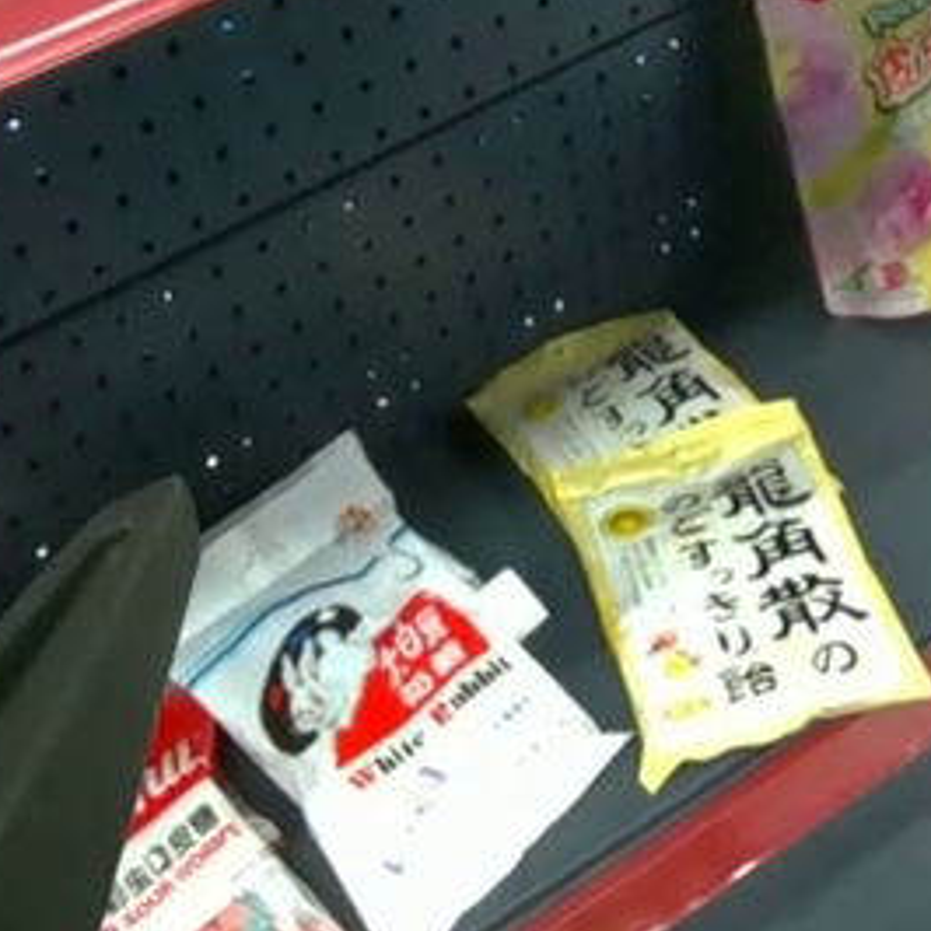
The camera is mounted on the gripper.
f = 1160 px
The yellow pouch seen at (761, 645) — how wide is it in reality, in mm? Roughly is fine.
~124 mm
